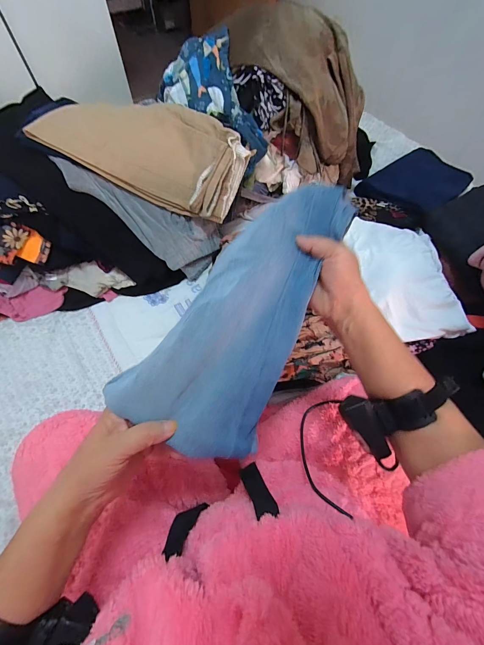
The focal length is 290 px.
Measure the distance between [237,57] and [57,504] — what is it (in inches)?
34.26

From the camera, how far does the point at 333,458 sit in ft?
1.56

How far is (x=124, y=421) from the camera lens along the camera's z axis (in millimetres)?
277

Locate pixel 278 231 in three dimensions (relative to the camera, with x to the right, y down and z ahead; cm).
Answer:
(4.6, -11.4, 35.6)

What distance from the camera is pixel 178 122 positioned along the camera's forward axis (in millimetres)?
698

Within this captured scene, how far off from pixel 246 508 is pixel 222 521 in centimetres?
3.2

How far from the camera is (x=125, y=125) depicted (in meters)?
0.68

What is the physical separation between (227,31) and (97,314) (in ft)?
2.42

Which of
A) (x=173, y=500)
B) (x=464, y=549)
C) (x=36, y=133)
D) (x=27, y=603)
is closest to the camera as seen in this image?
(x=464, y=549)

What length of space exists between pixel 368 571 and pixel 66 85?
1.84 metres

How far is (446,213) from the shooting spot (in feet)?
2.25

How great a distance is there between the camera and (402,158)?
0.98m

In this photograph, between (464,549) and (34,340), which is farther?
(34,340)

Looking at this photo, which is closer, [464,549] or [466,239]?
[464,549]

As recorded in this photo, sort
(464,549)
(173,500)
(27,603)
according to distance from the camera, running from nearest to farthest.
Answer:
(464,549), (27,603), (173,500)

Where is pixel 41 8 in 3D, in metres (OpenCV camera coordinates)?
(-0.761, -1.193, 1.084)

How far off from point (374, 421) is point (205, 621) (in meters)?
0.23

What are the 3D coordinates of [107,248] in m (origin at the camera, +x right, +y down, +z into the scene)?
(-0.333, -0.184, 0.708)

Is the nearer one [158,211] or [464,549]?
[464,549]

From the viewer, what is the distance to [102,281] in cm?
72.7

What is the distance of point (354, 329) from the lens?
32.1 centimetres

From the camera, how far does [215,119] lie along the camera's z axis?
66.8cm

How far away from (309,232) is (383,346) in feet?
0.53
